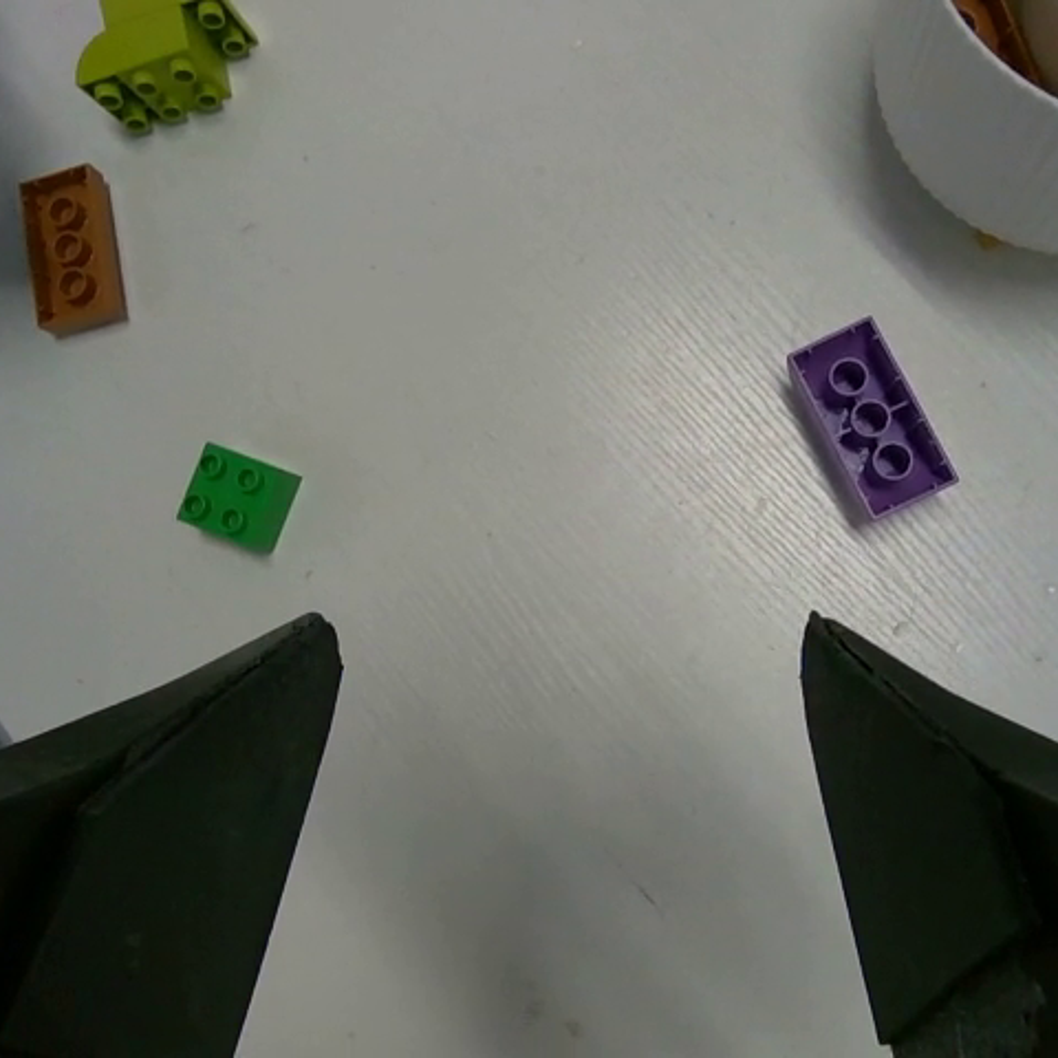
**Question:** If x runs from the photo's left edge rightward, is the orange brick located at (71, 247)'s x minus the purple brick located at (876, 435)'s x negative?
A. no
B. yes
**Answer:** B

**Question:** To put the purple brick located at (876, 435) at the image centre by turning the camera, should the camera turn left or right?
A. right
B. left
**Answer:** A

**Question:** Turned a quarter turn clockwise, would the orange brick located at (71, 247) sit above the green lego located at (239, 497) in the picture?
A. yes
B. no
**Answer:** A

